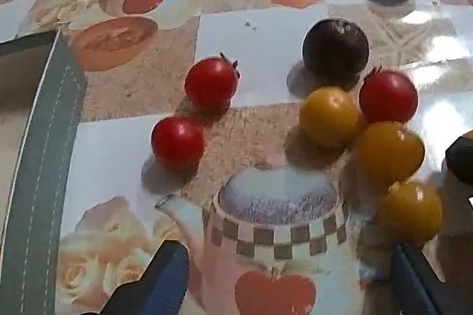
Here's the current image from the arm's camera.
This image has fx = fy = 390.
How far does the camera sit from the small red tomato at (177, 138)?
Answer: 13 centimeters.
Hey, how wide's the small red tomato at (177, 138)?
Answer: 2 centimeters.
